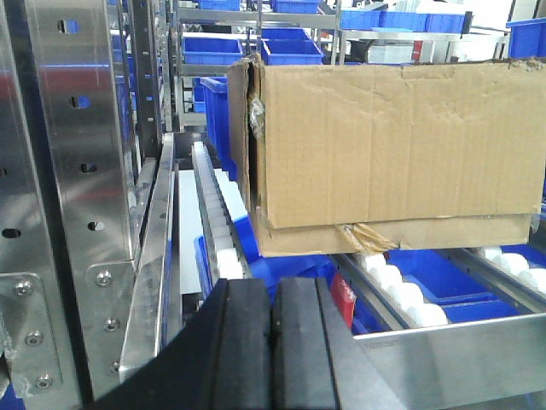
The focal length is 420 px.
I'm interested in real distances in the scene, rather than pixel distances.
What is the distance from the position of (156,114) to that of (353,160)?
66.1 cm

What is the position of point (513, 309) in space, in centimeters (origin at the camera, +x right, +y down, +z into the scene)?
(25.2, 12.5, 42.7)

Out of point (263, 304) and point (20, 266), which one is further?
point (20, 266)

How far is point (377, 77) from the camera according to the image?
395mm

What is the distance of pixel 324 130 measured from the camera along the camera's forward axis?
0.399 meters

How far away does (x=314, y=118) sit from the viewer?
0.395 m

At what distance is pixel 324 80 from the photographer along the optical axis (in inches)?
15.34

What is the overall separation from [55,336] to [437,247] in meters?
0.381

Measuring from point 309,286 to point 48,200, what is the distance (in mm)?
262

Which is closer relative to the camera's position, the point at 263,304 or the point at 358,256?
the point at 263,304

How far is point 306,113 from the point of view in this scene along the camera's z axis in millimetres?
394

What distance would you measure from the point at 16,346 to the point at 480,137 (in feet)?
1.528

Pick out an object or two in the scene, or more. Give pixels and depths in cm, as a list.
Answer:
- big box (392,141): 40.7 cm

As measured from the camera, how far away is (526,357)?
307 mm

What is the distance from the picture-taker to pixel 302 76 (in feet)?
1.270

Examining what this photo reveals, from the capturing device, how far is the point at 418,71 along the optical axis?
0.398 meters

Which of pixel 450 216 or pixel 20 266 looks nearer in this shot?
pixel 20 266

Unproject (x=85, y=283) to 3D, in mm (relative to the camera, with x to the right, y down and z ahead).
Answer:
(-146, 80, 347)
